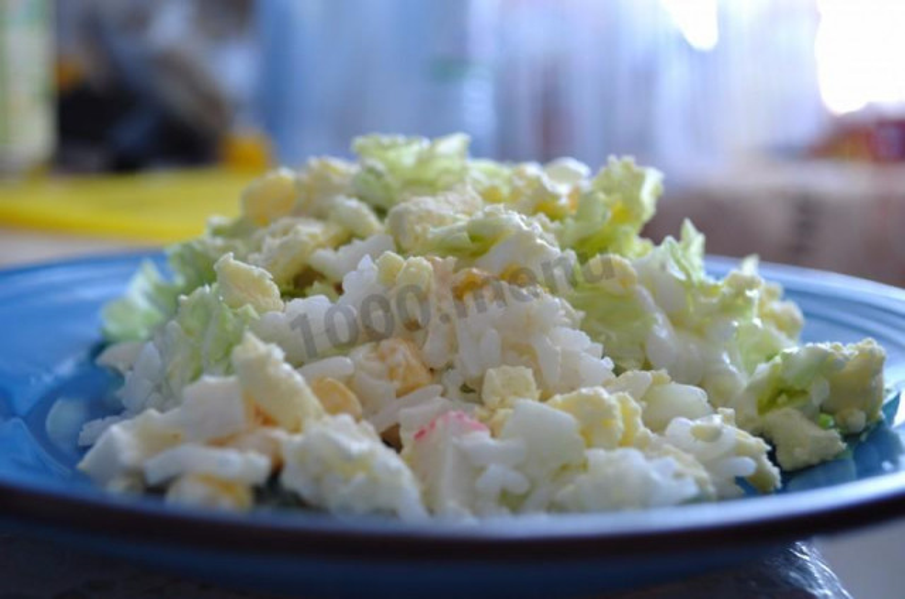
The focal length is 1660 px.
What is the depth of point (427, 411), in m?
0.270
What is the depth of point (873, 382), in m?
0.296
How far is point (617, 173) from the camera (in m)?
0.336
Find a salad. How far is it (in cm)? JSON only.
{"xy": [464, 349], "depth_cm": 28.4}
